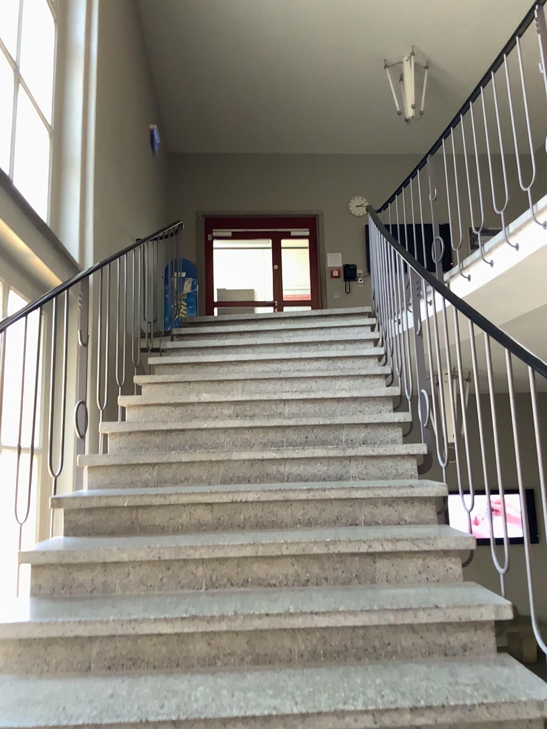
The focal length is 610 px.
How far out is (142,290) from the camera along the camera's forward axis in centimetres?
466

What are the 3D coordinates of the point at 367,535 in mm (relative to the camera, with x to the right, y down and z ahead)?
(346, 649, 2199)

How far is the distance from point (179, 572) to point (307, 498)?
64 cm

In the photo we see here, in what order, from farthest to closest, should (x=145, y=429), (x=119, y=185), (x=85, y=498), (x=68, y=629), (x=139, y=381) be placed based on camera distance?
(x=119, y=185) > (x=139, y=381) > (x=145, y=429) > (x=85, y=498) > (x=68, y=629)

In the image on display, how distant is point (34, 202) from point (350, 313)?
2578 millimetres

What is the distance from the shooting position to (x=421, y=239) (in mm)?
4473

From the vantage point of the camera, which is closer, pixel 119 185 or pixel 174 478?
pixel 174 478

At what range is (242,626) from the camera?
178cm

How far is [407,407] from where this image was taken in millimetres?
3311

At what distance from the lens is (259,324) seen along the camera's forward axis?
482 cm

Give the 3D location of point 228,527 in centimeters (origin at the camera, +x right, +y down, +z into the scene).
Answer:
(-18, 69, 245)

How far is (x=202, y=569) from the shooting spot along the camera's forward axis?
2105mm

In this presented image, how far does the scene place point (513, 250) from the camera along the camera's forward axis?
331 cm

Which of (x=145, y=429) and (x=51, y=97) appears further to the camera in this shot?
(x=51, y=97)

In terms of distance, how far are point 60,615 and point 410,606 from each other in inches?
42.7

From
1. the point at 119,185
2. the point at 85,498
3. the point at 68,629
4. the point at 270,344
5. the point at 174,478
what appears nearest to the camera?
the point at 68,629

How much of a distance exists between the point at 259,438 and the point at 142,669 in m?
1.36

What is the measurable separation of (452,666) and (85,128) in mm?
3940

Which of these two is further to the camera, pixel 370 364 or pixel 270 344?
pixel 270 344

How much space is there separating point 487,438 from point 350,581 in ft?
2.23

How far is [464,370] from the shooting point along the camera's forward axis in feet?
7.52

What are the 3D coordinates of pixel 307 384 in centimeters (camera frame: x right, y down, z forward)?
(22, 17, 370)

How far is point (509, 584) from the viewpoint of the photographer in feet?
6.17
